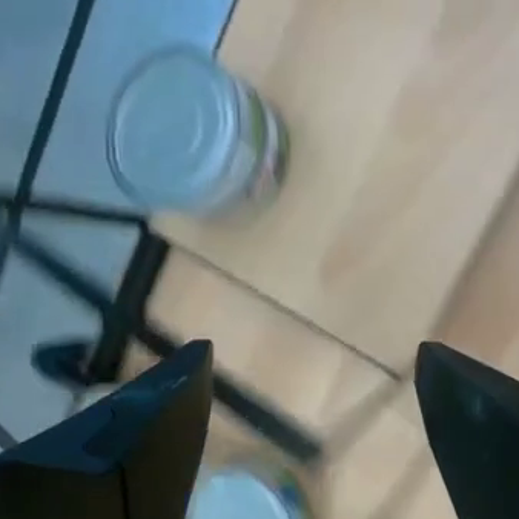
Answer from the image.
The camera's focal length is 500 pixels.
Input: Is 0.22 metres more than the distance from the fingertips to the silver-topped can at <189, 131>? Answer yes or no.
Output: Yes
